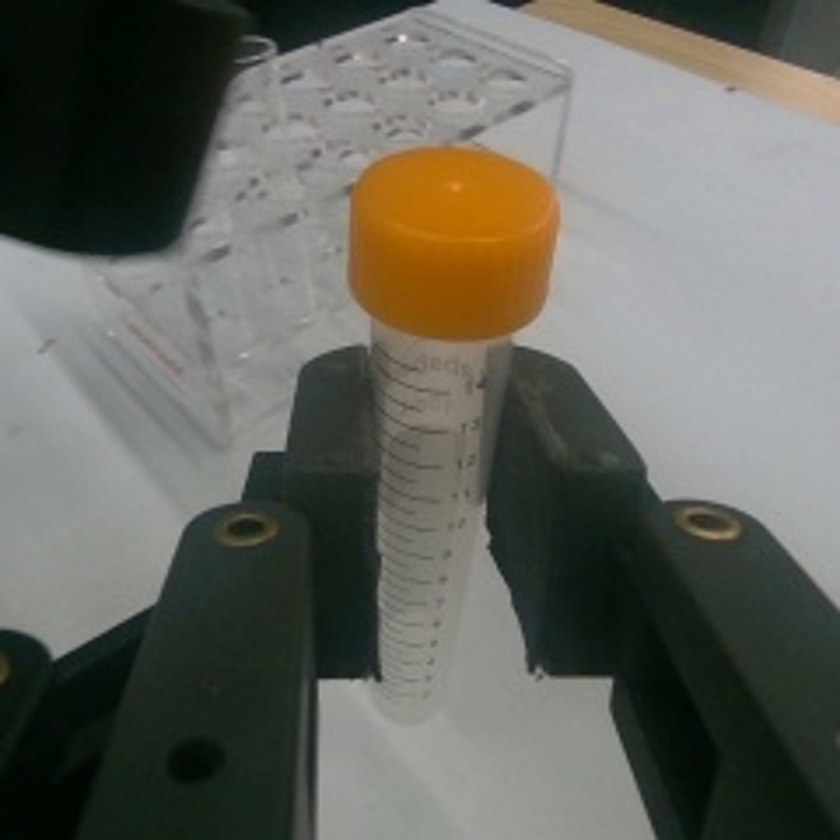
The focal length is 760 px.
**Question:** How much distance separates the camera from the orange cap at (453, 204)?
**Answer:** 0.067 m

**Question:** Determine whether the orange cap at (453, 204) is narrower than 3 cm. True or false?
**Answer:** True

